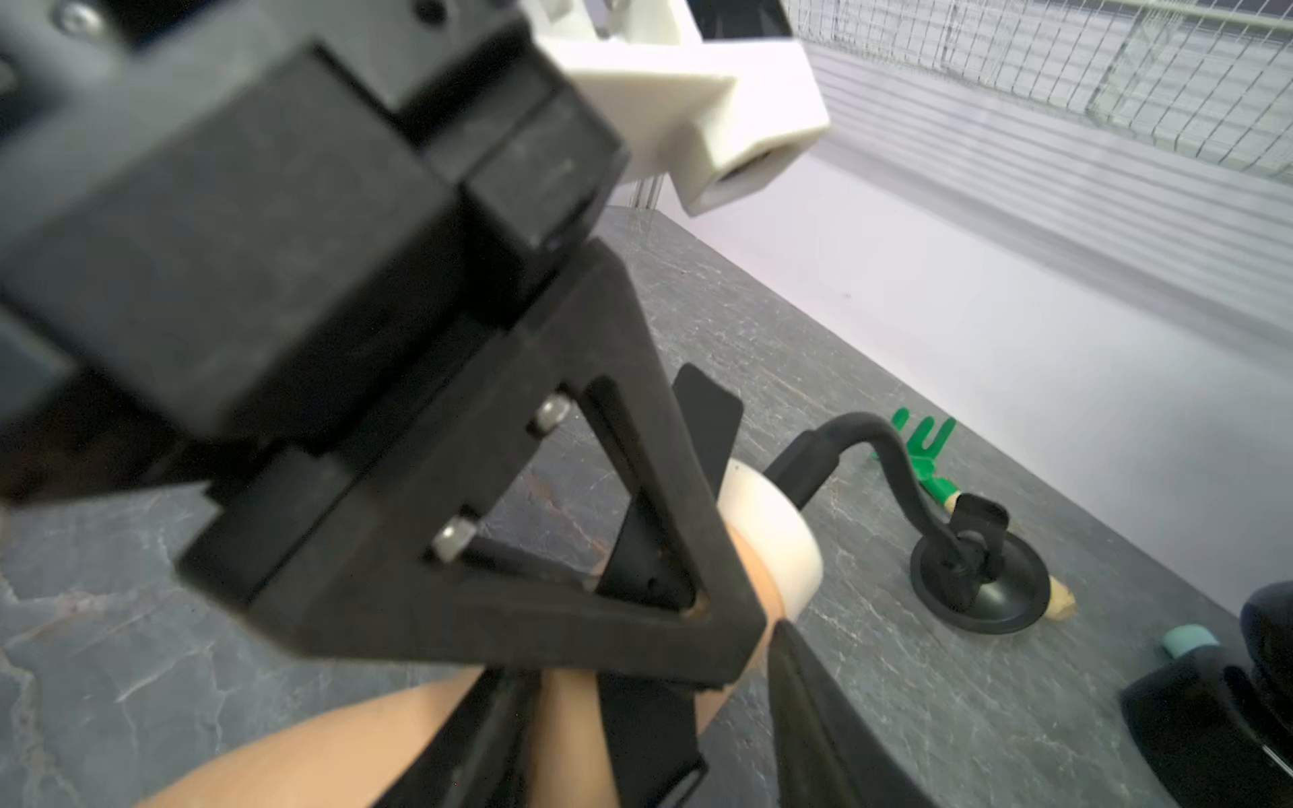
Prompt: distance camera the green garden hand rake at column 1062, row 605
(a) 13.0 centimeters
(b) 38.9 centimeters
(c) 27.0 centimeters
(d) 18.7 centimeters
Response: c

